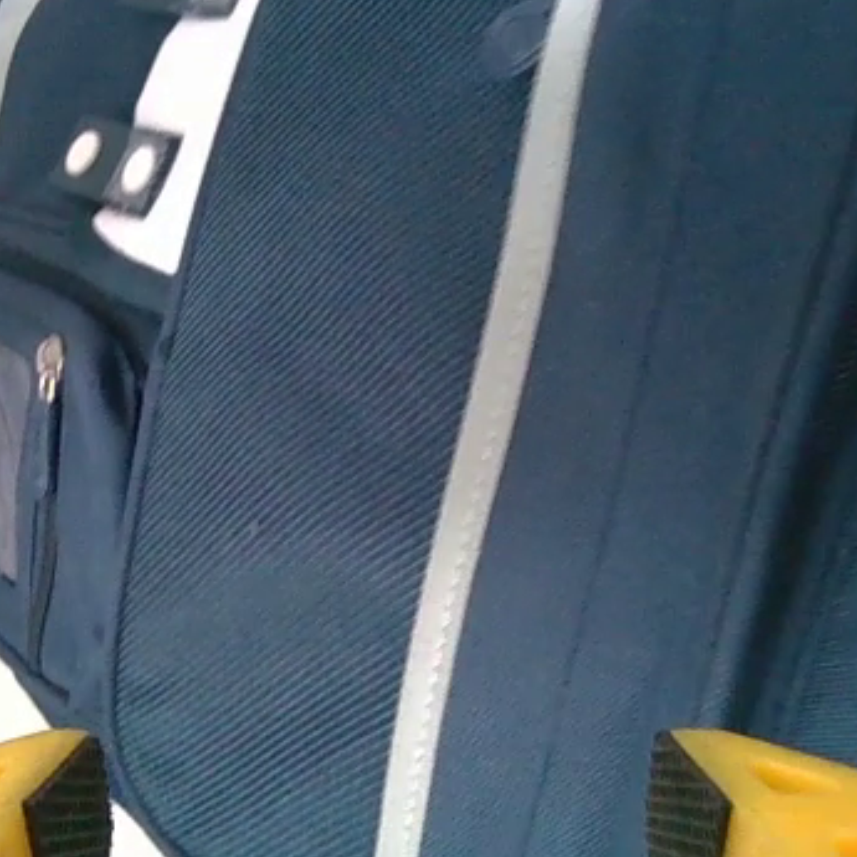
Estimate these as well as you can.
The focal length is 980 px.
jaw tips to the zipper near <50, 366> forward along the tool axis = 0.20 m
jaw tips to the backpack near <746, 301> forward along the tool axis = 0.08 m
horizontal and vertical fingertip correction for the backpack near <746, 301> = 0.06 m right, 0.02 m up
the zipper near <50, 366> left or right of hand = left
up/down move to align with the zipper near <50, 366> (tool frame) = 0.04 m down
